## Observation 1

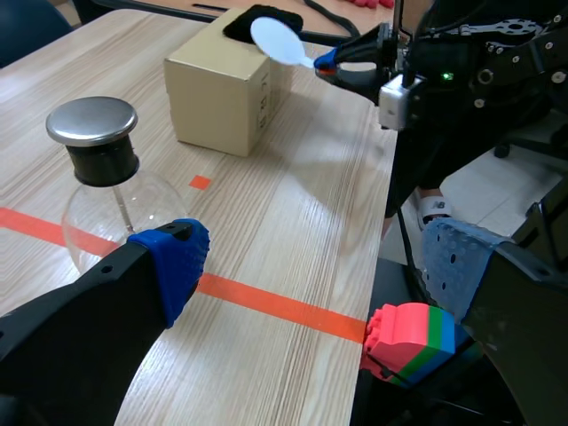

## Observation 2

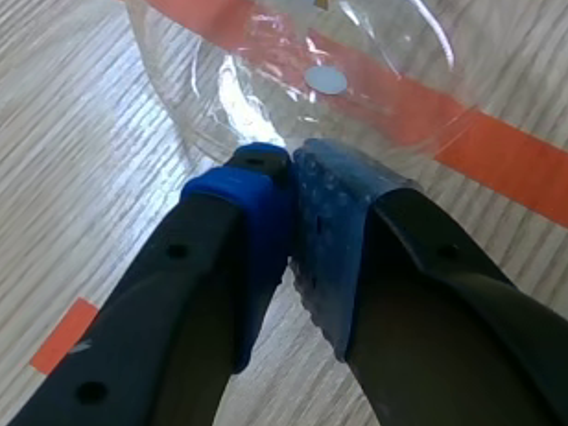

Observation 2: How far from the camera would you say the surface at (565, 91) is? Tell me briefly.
The depth of the surface at (565, 91) is 19.8 centimetres.
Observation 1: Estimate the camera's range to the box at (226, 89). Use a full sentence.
The distance between the lens and the box at (226, 89) is 36.0 centimetres.
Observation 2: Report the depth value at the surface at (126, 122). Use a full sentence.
The estimated depth of the surface at (126, 122) from the camera is 20.5 centimetres.
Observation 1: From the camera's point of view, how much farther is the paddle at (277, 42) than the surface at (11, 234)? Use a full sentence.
The paddle at (277, 42) is more remote from the camera than the surface at (11, 234) by 6.4 centimetres.
